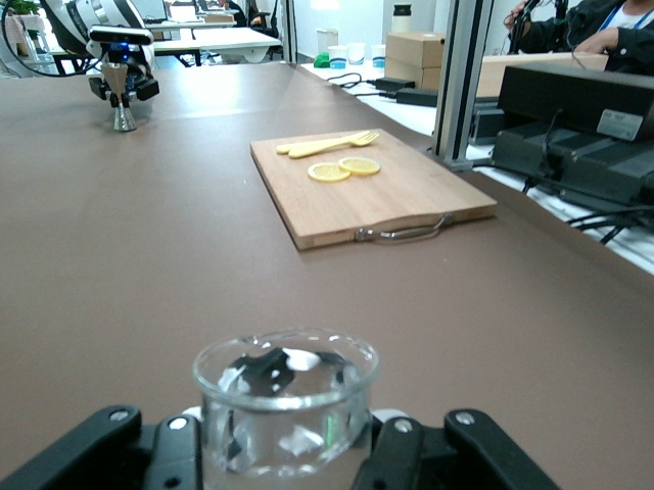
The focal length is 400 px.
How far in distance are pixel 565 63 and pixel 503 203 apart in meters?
0.761

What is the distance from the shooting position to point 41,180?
0.574m

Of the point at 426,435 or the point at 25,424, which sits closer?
the point at 426,435

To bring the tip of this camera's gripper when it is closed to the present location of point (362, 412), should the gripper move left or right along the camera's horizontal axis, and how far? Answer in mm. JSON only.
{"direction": "right", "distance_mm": 20}

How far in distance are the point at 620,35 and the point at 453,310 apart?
3.659ft

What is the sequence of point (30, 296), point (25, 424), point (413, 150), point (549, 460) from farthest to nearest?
point (413, 150)
point (30, 296)
point (25, 424)
point (549, 460)

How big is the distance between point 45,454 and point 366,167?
1.602 feet

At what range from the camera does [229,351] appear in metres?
0.174

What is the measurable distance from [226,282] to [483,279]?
235 mm

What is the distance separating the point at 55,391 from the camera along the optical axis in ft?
0.855

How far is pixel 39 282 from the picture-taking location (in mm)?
363

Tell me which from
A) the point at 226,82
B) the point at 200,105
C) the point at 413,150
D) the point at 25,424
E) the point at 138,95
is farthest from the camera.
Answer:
the point at 226,82

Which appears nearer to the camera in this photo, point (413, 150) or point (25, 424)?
point (25, 424)

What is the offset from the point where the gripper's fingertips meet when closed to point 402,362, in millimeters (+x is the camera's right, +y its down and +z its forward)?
(62, 22, 115)

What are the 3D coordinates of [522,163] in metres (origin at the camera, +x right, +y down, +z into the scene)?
(0.271, -0.116, 0.551)

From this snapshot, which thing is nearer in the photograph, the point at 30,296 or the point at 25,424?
the point at 25,424

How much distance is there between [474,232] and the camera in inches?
17.09

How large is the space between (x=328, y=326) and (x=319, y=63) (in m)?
1.453

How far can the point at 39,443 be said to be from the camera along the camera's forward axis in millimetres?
230

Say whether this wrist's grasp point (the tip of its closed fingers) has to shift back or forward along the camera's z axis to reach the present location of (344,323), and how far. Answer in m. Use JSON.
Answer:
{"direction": "forward", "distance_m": 0.150}

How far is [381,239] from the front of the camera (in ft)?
1.365

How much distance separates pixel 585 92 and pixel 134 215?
627mm

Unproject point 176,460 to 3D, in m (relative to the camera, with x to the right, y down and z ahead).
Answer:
(-0.038, 0.053, 0.097)

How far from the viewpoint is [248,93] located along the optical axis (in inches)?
42.55

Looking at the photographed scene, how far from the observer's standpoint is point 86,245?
417 millimetres

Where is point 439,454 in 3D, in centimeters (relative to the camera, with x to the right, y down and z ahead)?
(2.8, 5.3, 10.0)

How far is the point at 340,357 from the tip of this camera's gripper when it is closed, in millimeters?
21
